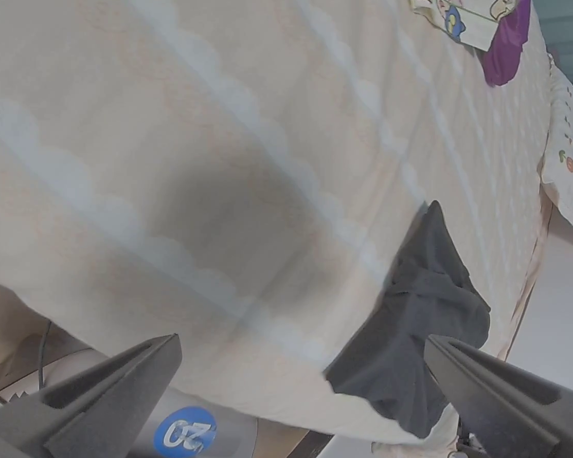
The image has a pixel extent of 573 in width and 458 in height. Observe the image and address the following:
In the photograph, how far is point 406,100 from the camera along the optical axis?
0.188 m

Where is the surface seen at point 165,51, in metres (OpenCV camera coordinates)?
(-0.054, -0.077, 0.098)

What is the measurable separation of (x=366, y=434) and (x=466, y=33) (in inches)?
19.20

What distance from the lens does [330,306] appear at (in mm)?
182

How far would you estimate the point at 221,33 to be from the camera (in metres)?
0.109

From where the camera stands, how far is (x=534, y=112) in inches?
19.17

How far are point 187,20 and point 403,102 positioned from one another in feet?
0.541

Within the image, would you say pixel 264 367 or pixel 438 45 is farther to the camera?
pixel 438 45

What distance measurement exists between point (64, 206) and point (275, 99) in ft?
0.366

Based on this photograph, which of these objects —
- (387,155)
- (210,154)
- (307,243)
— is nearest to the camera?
(210,154)

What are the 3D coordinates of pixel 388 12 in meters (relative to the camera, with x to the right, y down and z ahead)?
(0.079, -0.169, 0.162)

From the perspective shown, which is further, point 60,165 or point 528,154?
point 528,154

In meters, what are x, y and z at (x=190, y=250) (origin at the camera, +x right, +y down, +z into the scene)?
(-0.046, 0.010, 0.123)

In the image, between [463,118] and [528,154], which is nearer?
[463,118]

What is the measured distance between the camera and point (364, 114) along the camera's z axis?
0.167 metres

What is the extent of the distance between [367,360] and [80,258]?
0.182m

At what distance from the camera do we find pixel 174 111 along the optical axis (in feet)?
0.349

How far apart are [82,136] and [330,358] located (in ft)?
0.679

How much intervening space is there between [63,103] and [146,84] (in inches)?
1.39

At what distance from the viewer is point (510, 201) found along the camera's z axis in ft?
1.342

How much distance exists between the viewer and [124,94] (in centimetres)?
9.3

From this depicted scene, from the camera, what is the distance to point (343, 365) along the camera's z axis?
0.177 meters

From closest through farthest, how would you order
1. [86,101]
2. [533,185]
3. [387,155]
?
1. [86,101]
2. [387,155]
3. [533,185]
